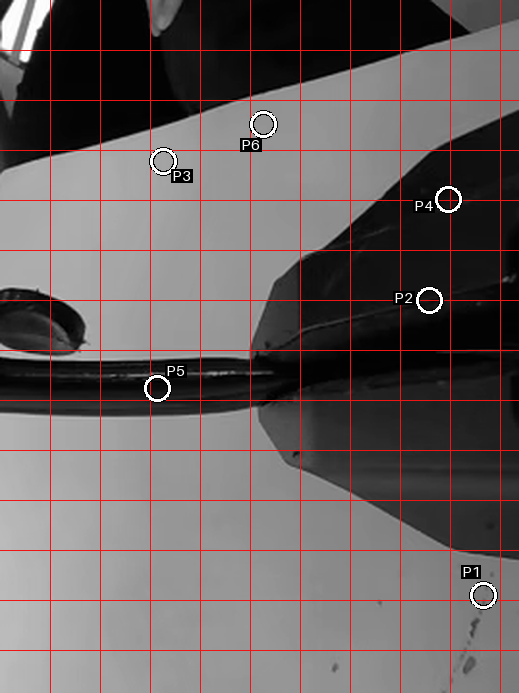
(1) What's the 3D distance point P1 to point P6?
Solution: 8.2in
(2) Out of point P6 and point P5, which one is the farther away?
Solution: Point P6
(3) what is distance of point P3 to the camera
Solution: 14.5in
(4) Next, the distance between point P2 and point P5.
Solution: 1.6in
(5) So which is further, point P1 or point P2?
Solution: Point P1
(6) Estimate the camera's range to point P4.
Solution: 2.7in
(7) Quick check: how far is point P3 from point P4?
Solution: 12.4in
